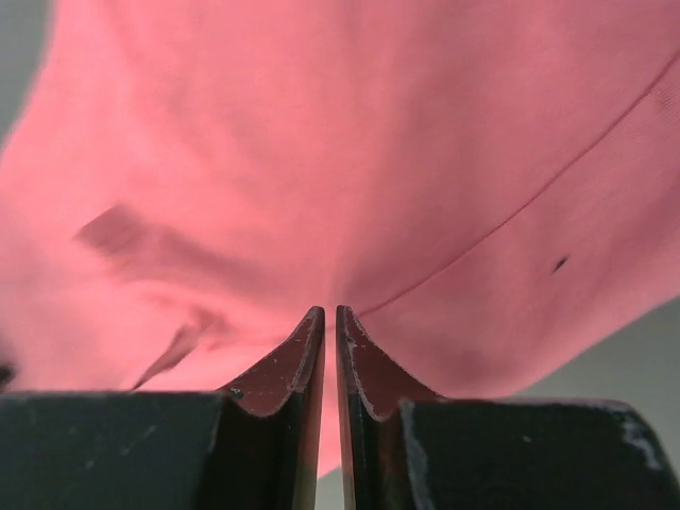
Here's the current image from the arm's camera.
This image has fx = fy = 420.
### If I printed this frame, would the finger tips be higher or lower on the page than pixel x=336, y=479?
The finger tips are higher in the frame.

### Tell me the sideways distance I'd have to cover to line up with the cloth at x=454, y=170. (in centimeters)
About 3.9 centimeters right.

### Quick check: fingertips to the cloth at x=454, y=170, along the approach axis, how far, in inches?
0.9 inches or so.

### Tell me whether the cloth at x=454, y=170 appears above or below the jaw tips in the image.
In the image, the cloth at x=454, y=170 is above the jaw tips.

